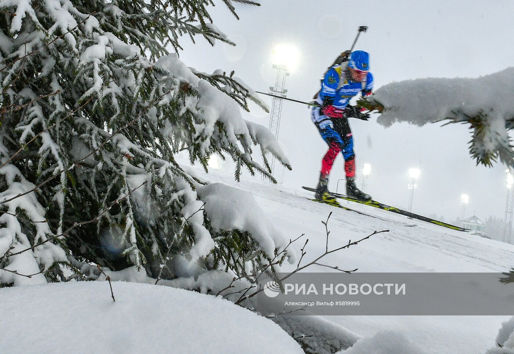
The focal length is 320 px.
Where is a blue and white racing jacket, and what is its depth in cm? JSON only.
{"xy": [339, 91], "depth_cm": 303.4}
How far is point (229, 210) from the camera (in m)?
1.635
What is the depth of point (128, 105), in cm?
168.1
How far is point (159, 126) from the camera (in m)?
1.822
